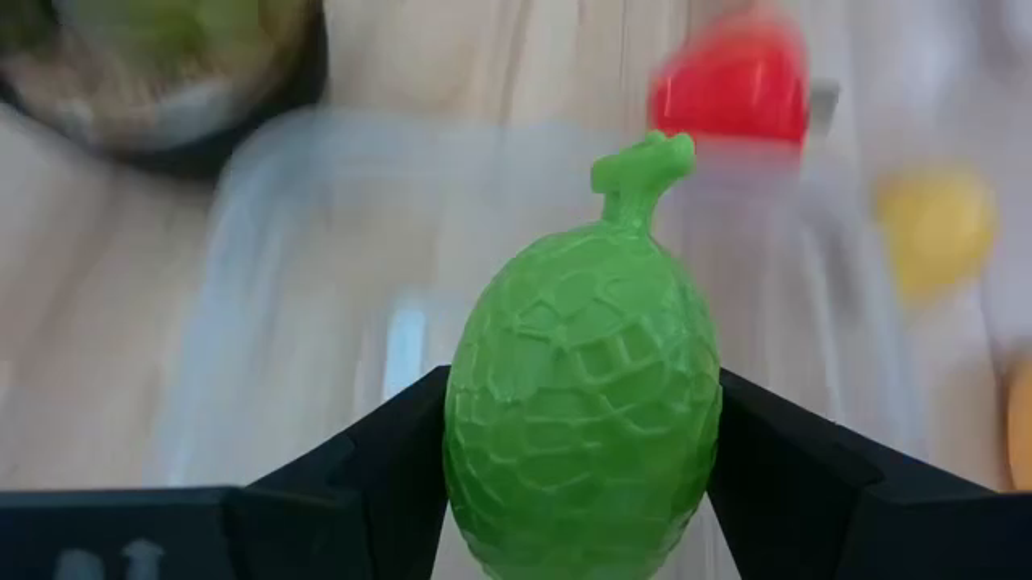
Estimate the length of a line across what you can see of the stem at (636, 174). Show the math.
True span ~ 1.7 cm
Endpoints: (605, 221), (663, 136)
Span in pixels = sqrt((663 - 605)**2 + (221 - 136)**2) = 103 px
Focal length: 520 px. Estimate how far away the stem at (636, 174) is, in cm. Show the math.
Distance = focal length * true span / span in pixels = 520 * 1.7 / 103 = 8.6 cm
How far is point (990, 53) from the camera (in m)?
0.254
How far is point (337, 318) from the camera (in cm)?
19.1
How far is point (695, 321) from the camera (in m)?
0.077
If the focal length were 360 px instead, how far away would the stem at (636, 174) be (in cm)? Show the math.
Distance = focal length * true span / span in pixels = 360 * 1.7 / 103 = 5.9 cm
